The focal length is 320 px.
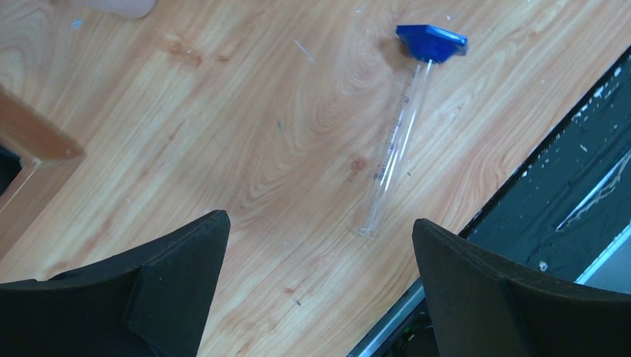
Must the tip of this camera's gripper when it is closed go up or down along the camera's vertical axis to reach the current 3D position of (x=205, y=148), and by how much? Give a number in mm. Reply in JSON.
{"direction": "up", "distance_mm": 46}

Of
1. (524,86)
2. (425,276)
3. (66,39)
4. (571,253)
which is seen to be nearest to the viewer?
(425,276)

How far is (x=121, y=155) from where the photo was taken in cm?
26.3

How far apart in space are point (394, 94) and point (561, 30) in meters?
0.156

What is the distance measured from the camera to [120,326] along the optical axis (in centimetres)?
7.2

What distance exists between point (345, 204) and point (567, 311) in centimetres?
23.1

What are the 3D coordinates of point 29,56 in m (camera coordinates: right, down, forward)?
(-0.225, -0.097, 0.245)

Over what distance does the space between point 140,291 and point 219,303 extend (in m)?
0.233

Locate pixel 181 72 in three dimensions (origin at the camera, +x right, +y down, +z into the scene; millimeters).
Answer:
(-112, -88, 256)

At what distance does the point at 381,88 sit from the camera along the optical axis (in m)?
0.270

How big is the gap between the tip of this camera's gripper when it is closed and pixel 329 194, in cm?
13.4

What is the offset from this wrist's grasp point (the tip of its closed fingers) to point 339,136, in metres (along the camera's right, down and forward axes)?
(0.016, -0.057, 0.125)

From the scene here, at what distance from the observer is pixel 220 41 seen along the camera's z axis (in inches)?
10.00

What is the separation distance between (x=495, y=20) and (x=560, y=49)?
66 millimetres

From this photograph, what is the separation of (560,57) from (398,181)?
0.587 ft

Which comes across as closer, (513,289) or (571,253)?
(513,289)

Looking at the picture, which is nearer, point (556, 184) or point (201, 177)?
point (201, 177)

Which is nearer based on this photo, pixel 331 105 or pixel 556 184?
pixel 331 105

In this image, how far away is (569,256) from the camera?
30.7 centimetres

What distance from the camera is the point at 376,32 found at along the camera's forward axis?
0.861 ft

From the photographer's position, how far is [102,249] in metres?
0.274

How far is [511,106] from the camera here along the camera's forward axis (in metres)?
0.282

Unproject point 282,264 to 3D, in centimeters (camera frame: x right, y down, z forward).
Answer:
(-3.5, 7.5, 29.0)

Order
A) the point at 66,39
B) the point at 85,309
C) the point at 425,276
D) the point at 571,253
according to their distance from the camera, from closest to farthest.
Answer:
1. the point at 85,309
2. the point at 425,276
3. the point at 66,39
4. the point at 571,253

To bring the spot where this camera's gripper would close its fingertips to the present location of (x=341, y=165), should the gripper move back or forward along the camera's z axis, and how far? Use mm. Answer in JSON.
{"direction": "forward", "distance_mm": 130}

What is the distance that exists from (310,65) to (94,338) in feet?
0.783

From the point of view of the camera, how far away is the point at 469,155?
287mm
